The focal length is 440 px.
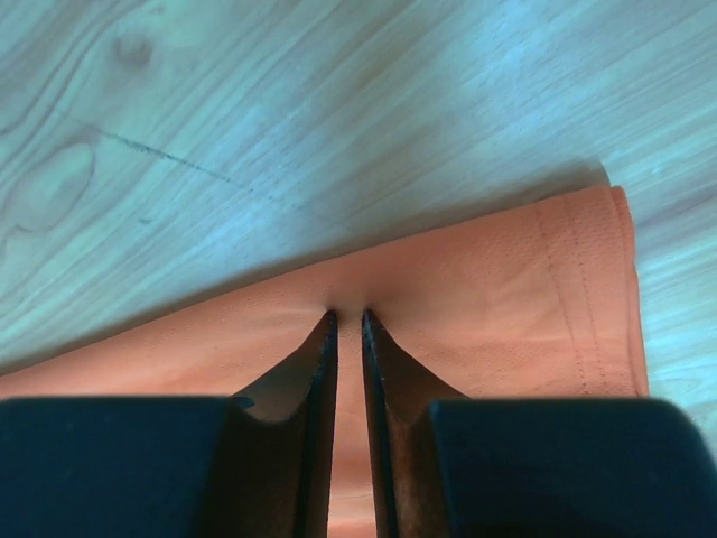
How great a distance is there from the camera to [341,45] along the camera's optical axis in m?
0.098

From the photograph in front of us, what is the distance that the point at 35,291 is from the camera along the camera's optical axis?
15.3 cm

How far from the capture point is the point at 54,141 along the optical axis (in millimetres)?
118

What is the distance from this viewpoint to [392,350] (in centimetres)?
10.9

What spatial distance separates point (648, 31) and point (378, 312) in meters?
0.100

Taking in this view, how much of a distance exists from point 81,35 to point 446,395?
4.53 inches

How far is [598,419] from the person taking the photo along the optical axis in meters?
0.033

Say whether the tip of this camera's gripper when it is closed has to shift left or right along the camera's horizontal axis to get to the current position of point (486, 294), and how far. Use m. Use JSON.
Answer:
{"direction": "right", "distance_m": 0.042}

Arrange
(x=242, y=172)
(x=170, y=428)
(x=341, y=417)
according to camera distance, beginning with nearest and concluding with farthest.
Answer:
1. (x=170, y=428)
2. (x=242, y=172)
3. (x=341, y=417)

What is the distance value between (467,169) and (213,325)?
10.1 cm

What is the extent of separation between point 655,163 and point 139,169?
13.8 cm

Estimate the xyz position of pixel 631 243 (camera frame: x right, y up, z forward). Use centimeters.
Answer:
(7.7, 0.7, 12.0)

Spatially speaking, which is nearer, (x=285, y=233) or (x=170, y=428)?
(x=170, y=428)

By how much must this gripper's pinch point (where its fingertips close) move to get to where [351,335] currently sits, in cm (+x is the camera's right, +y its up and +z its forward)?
(0.0, -0.4, 0.3)

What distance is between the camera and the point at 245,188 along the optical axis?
0.401 ft

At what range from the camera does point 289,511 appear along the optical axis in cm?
6.1

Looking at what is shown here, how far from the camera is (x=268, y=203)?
4.90 inches

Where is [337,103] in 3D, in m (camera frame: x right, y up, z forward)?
(-0.004, 0.040, 0.106)

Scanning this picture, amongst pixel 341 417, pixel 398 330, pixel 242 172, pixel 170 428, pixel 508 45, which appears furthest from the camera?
pixel 341 417

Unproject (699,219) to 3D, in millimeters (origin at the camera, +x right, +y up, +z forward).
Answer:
(95, 13, 117)

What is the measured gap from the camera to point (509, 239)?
123 millimetres

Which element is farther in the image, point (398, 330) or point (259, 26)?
point (398, 330)

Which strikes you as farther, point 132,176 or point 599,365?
point 599,365

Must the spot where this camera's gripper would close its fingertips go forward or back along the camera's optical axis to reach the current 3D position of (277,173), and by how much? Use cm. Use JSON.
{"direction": "back", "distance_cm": 3.0}

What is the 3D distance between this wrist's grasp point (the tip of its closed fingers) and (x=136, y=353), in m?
0.086

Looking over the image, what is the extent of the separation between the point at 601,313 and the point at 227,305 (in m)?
0.121
